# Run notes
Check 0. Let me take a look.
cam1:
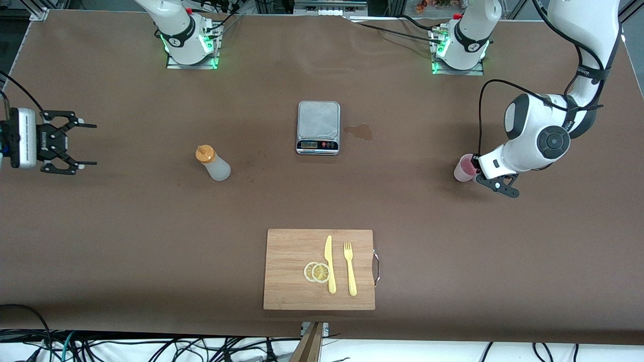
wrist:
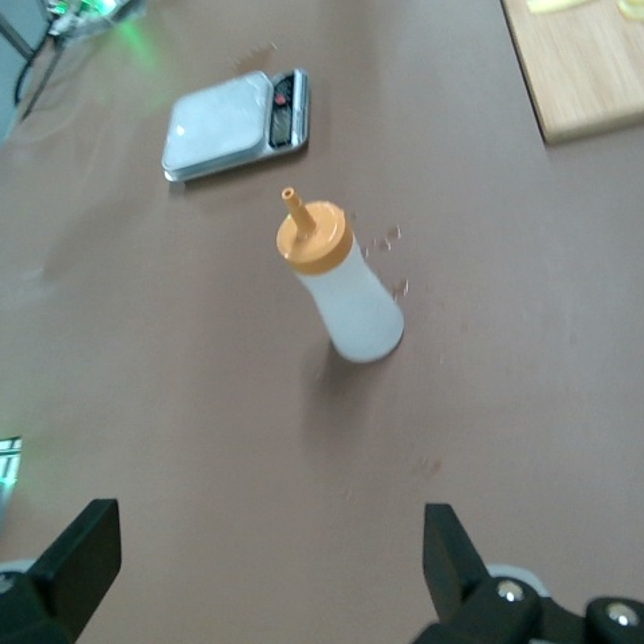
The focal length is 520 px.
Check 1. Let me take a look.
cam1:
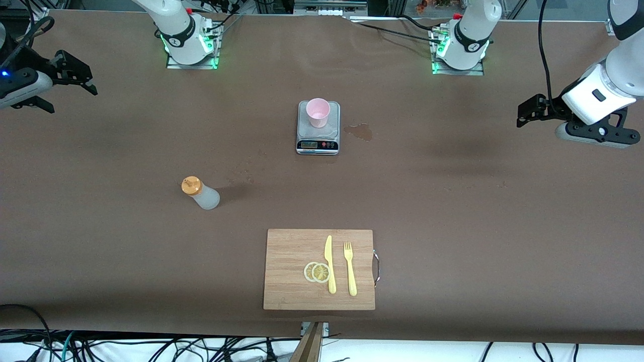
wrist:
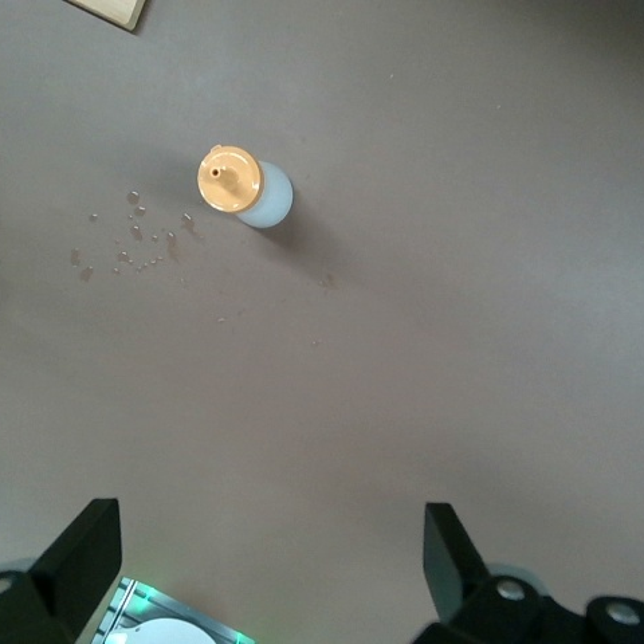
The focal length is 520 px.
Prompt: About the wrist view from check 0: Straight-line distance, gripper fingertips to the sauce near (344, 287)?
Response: 0.245 meters

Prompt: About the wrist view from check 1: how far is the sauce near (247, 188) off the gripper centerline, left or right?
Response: 0.039 meters to the left

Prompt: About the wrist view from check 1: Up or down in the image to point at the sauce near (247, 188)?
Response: Up

